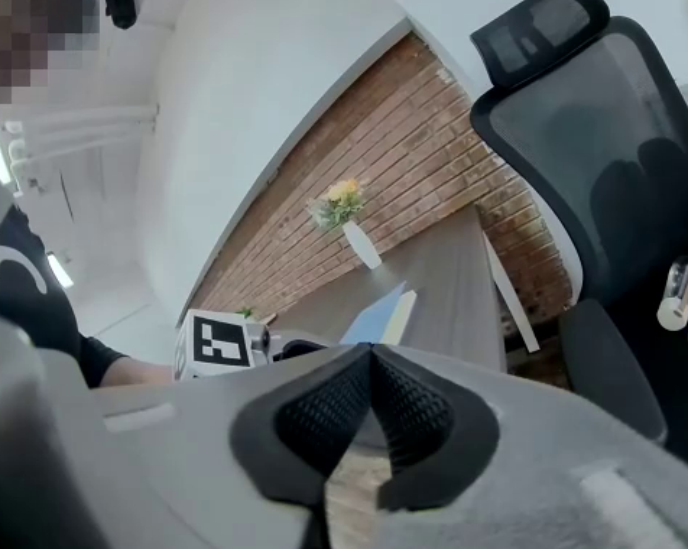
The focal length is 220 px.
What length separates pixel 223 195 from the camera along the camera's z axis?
119.7 cm

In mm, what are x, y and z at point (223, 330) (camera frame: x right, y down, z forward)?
(-117, 56, 204)

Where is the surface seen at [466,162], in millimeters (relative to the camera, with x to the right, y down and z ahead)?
(432, -392, 641)

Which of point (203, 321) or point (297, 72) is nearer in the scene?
point (203, 321)

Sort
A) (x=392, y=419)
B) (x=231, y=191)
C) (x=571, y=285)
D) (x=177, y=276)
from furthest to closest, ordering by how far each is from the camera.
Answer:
(x=177, y=276) → (x=231, y=191) → (x=571, y=285) → (x=392, y=419)

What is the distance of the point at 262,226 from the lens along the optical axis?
1329 millimetres

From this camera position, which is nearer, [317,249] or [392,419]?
[392,419]

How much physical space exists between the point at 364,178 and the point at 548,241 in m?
0.783

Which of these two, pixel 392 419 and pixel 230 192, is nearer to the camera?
pixel 392 419

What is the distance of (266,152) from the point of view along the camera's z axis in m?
0.900

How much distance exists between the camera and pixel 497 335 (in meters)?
0.187

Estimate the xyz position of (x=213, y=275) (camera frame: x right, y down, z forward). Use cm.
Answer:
(-127.0, 3.5, 202.9)

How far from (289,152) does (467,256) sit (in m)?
0.977

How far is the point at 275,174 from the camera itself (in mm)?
1089

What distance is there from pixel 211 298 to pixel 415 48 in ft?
8.923

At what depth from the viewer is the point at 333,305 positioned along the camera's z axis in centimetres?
75.9

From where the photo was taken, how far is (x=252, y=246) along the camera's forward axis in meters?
1.480

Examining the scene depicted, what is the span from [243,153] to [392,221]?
2.695 ft

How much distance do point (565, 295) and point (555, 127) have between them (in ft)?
2.442

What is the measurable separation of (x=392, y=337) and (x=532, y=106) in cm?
53.1

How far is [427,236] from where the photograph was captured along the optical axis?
722 mm

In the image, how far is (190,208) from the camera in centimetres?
149.0

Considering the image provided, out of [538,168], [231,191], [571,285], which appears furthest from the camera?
[231,191]
